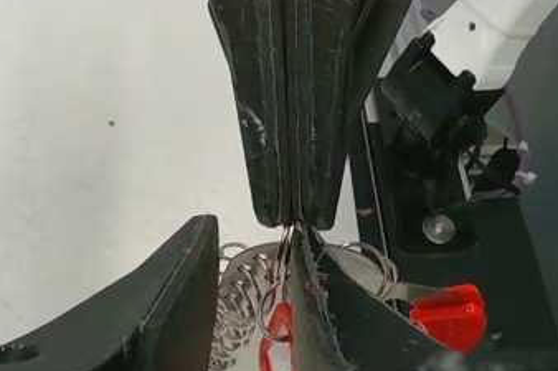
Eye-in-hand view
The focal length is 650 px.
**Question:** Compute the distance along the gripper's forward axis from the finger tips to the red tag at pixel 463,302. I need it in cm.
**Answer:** In the pointing direction, the distance still to close between the jaws and the red tag at pixel 463,302 is 1.1 centimetres.

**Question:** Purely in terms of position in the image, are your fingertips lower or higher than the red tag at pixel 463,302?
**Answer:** In the image, the fingertips appear higher than the red tag at pixel 463,302.

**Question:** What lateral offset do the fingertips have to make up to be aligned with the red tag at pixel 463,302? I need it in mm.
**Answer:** The left/right displacement of the red tag at pixel 463,302 relative to the tool tip is 62 millimetres to the right.

